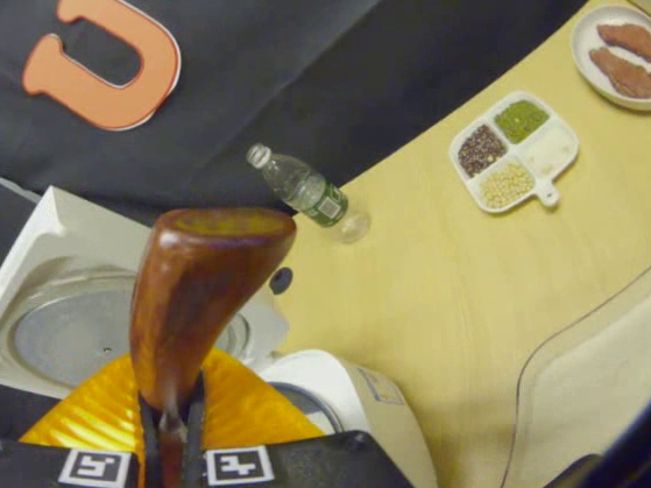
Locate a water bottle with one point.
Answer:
(304, 191)

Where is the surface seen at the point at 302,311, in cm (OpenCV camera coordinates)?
(-3.2, 12.2, 59.6)

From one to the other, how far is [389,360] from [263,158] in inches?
13.63

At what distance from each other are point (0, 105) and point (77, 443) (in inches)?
31.52

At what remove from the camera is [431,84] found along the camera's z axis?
59.0cm

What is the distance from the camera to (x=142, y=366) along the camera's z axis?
0.293ft

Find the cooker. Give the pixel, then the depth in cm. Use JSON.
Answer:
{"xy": [360, 407], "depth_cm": 25.1}

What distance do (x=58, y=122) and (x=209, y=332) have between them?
73.3 centimetres

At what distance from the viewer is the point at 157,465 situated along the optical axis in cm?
6.9

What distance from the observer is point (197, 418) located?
89 millimetres

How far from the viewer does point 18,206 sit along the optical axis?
0.555 m

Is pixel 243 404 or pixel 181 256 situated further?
pixel 243 404

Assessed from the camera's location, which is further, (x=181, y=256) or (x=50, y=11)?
(x=50, y=11)

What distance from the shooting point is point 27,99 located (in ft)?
1.629

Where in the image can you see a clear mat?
(604, 366)

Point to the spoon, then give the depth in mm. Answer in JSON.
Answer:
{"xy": [195, 284], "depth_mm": 74}

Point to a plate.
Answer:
(628, 57)

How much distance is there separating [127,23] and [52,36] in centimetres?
15.5

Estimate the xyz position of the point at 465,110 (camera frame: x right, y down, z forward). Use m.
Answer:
(0.258, -0.230, 0.565)

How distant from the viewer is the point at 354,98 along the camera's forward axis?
60.8 centimetres

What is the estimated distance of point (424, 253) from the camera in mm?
503

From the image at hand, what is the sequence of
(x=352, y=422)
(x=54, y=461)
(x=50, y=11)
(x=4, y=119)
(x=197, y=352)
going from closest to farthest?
(x=54, y=461)
(x=197, y=352)
(x=352, y=422)
(x=50, y=11)
(x=4, y=119)
